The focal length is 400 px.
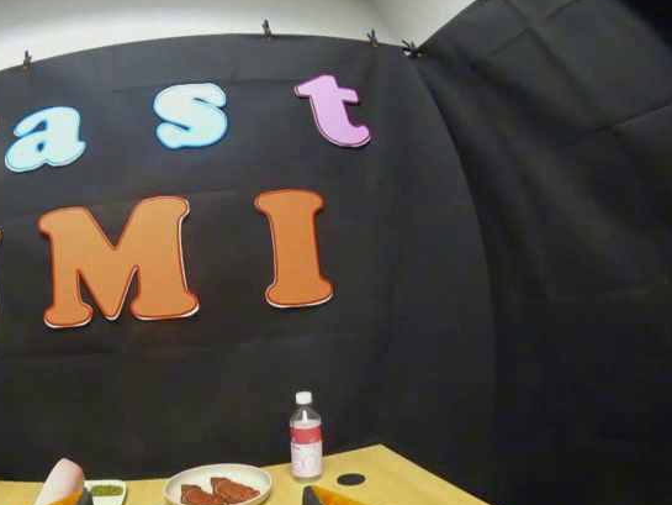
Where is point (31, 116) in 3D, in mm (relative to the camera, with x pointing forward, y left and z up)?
(797, 736, 470)

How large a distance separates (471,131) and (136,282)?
3.182ft

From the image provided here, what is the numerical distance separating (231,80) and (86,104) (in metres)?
0.385

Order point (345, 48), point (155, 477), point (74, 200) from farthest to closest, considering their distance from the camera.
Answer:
point (345, 48), point (74, 200), point (155, 477)

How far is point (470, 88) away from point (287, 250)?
77.1 centimetres

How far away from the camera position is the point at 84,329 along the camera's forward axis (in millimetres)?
711

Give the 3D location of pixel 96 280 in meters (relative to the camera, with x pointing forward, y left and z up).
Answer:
(0.746, 0.500, -0.056)

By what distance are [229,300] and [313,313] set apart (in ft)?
0.612

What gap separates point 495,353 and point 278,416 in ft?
1.877

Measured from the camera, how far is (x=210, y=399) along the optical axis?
75.9 cm

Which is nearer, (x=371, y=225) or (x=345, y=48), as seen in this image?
(x=371, y=225)

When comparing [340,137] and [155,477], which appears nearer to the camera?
[155,477]

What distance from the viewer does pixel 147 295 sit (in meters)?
0.774

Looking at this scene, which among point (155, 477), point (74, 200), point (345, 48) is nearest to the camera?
point (155, 477)

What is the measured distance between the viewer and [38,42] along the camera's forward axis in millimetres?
883

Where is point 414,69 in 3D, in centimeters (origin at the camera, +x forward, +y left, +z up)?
(111.5, -29.4, 64.1)

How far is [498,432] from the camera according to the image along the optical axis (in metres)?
0.896

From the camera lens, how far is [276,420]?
31.23 inches

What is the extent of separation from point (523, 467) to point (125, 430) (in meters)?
0.976

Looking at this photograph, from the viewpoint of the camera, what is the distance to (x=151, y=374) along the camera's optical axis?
2.404 ft

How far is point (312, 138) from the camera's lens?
100.1 centimetres

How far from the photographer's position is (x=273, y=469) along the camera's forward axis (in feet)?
2.293

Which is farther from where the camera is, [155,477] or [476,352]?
[476,352]
